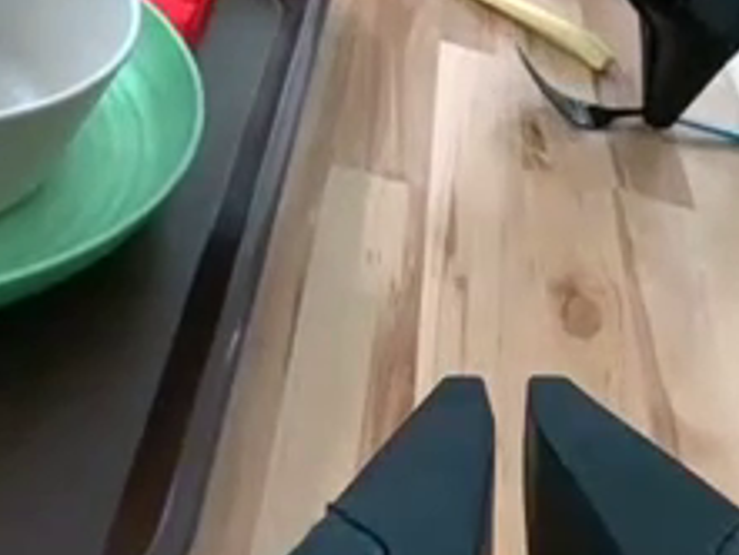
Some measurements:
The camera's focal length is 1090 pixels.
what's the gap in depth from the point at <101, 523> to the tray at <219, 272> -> Approximately 81 mm.
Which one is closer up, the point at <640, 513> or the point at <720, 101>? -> The point at <640, 513>.
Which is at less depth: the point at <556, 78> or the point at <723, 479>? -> The point at <723, 479>.
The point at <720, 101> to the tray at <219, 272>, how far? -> Approximately 365 mm.
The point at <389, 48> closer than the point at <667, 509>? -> No.
